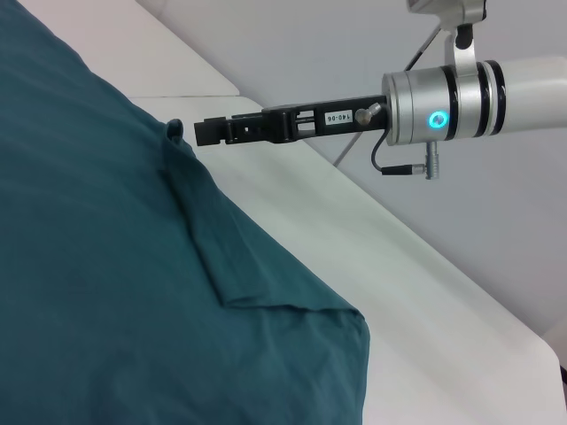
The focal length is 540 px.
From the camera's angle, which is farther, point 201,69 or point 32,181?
point 201,69

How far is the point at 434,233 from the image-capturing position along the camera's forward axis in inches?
31.00

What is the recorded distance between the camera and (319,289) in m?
0.48

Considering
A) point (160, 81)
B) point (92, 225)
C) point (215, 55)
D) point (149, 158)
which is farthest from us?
point (215, 55)

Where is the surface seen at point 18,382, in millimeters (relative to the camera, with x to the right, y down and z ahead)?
(-124, 80, 261)

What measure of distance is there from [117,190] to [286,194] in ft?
0.79

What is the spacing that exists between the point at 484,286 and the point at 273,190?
0.36m

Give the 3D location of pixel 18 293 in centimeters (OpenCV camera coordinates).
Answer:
(-14.3, 4.3, 30.1)

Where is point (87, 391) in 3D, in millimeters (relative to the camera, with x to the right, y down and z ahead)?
(-97, 90, 278)

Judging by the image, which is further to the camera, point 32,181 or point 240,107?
point 240,107

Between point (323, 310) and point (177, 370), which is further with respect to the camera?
point (323, 310)

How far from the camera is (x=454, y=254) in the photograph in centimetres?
78.3

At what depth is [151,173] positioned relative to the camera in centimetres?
48.7

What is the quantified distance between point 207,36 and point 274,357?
0.63 metres

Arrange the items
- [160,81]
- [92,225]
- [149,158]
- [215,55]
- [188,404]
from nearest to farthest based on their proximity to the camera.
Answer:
[188,404] → [92,225] → [149,158] → [160,81] → [215,55]

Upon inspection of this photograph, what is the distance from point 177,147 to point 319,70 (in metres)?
0.35

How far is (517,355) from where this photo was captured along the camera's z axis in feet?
2.13

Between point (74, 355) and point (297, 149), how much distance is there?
53.9 centimetres

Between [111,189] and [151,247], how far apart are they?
2.59 inches

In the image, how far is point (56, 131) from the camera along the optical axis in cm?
45.2

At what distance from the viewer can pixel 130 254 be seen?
0.38 metres

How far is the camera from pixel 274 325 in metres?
0.41

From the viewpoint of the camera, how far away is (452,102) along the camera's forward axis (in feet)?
1.34
